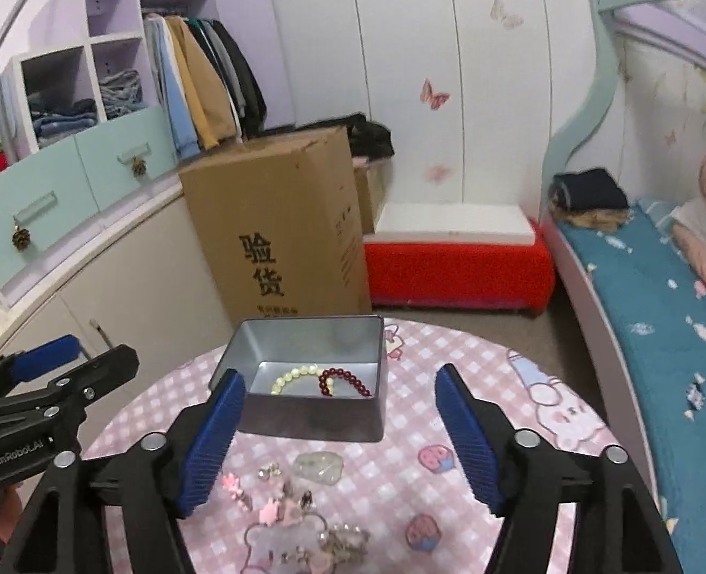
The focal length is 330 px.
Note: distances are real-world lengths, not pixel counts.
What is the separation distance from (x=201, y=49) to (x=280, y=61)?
395 mm

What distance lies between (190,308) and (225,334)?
22.6cm

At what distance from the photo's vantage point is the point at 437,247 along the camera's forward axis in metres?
1.227

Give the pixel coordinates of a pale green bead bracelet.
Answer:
(291, 377)

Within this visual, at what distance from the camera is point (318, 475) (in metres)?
0.241

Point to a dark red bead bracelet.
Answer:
[345,381]

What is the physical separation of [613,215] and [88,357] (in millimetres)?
1773

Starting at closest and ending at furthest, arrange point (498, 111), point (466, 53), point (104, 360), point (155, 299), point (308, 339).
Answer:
point (104, 360) → point (308, 339) → point (155, 299) → point (466, 53) → point (498, 111)

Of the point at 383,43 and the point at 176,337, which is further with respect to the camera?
the point at 383,43

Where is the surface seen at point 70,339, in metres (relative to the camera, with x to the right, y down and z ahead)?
(-0.193, 0.036, 0.166)

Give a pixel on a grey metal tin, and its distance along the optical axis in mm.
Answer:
[310, 422], 256 mm

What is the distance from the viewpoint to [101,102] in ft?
2.086

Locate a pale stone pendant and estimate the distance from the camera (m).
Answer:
(320, 465), 0.247 m

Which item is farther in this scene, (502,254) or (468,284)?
(468,284)

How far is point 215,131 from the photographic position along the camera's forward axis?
38.57 inches

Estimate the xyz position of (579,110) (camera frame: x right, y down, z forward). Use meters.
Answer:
(0.979, -0.754, 1.028)

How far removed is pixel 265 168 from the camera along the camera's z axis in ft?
2.561

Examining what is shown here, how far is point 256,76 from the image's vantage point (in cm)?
120.2

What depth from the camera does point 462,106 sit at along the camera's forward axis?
120.2 centimetres

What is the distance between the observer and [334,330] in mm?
317

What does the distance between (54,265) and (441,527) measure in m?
0.938
